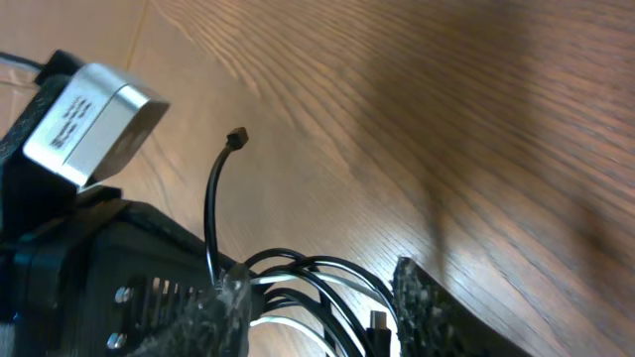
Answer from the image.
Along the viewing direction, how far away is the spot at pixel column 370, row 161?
26.9 cm

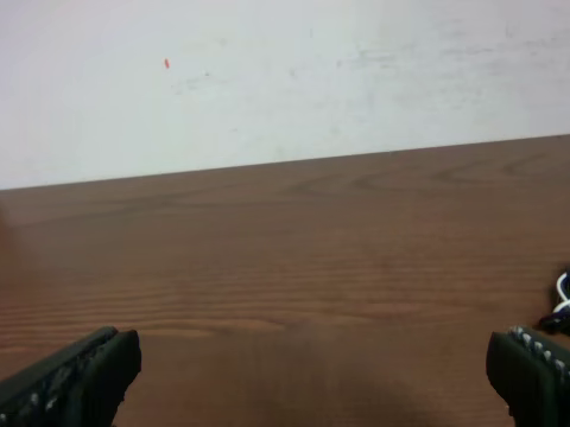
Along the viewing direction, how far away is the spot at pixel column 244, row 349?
31.2 cm

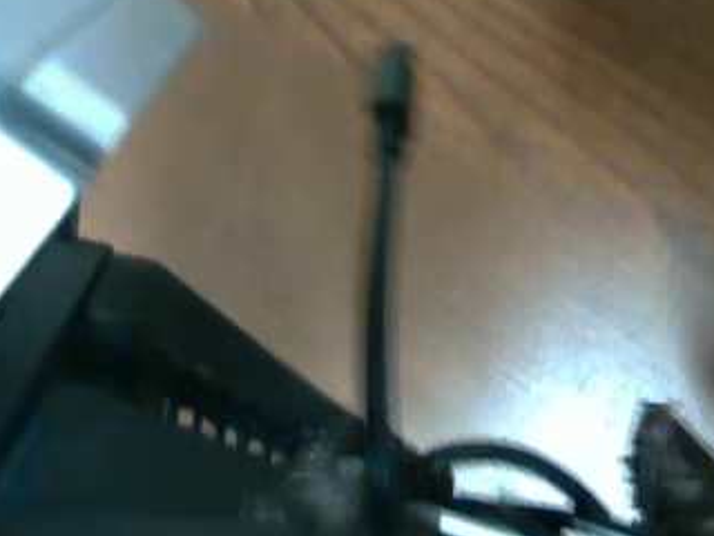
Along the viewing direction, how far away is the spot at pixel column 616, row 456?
27.4 cm

